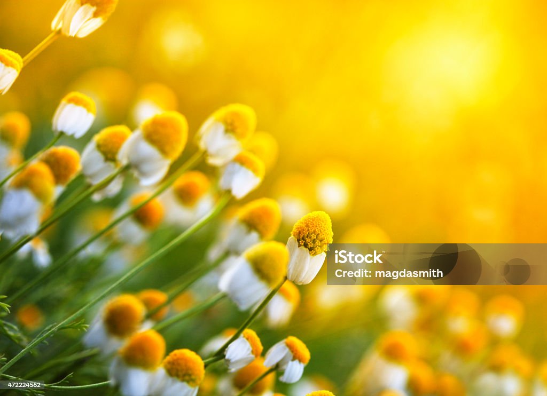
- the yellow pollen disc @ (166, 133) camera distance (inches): 5.5
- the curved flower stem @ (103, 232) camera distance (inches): 5.6
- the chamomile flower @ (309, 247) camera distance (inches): 5.2
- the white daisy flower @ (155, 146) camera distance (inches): 5.5
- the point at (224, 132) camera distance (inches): 6.0
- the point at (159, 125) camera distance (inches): 5.5
